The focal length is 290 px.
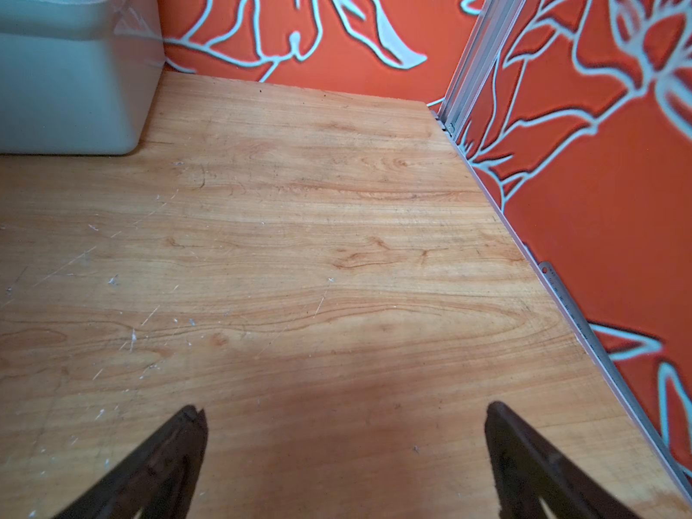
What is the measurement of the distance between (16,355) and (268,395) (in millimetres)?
133

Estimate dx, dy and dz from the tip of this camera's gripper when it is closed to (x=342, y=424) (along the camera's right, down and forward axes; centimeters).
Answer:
(-0.2, 3.6, 6.5)

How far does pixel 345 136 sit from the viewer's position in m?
0.342

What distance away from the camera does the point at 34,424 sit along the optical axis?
0.447 ft

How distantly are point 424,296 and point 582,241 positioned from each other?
0.198 m

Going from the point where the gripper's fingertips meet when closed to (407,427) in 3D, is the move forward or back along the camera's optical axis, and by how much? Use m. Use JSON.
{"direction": "forward", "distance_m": 0.070}

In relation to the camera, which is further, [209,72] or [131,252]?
[209,72]

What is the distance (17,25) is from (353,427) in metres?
0.293

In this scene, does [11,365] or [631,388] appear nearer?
[11,365]

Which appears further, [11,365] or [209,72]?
[209,72]

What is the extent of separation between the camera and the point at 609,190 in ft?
0.895

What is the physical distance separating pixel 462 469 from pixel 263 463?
10.6 cm

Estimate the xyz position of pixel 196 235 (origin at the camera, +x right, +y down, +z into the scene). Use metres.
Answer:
(-0.113, -0.017, 0.217)

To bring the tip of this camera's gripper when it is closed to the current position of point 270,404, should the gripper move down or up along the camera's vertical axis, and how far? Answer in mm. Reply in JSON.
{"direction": "down", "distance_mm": 25}

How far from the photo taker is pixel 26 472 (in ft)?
0.415

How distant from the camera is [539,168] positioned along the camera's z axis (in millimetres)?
340

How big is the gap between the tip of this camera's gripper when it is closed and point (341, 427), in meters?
0.074

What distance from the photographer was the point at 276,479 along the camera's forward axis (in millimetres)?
142

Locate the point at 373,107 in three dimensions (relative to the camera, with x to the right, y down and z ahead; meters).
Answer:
(0.038, -0.197, 0.399)

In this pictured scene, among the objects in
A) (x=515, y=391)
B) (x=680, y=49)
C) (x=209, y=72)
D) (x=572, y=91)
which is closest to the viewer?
(x=515, y=391)

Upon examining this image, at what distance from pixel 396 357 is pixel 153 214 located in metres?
0.205

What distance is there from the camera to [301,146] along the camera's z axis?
313 mm

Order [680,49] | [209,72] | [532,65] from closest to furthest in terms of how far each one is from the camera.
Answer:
1. [680,49]
2. [532,65]
3. [209,72]

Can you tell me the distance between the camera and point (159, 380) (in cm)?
15.7

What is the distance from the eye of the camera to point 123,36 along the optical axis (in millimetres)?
220

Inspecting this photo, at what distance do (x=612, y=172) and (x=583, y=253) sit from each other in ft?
0.243

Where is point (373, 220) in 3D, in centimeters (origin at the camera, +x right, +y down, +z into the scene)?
(2.5, -3.4, 26.5)
